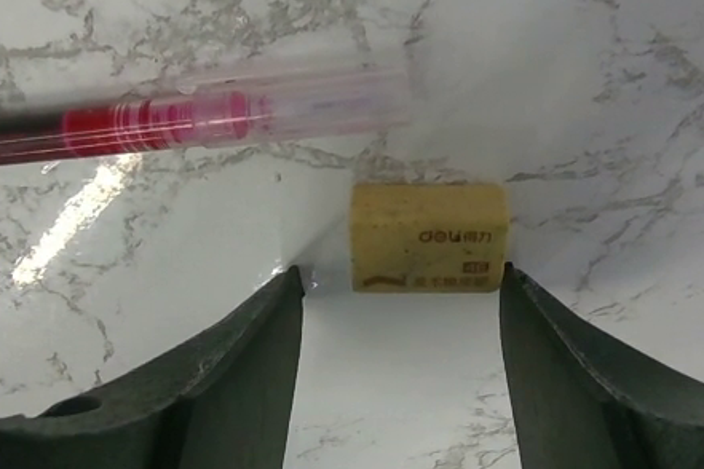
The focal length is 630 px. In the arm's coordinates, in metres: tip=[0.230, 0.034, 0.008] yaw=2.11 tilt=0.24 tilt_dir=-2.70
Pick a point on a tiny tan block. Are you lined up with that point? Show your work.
Tiny tan block: at (427, 238)
Going straight down, the gripper lands at: (399, 286)
Gap right in the picture ~ 0.006 m
Gap up in the picture ~ 0.021 m
Picture right, in the arm's axes = (cos(yaw), sin(yaw)) = (cos(2.11), sin(2.11)) = (-0.513, 0.858)
Picture up, in the arm's axes = (-sin(yaw), cos(yaw)) = (-0.858, -0.513)
Move = gap right * picture right + gap up * picture up = 0.006 * (-0.513, 0.858) + 0.021 * (-0.858, -0.513) = (-0.021, -0.006) m
Goal = tip + move = (0.230, 0.034) + (-0.021, -0.006) = (0.209, 0.028) m
Distance to move = sqrt((-0.021)**2 + (-0.006)**2) = 0.022 m
Lined up (within 0.02 m)? 0.022 >= 0.02, so no
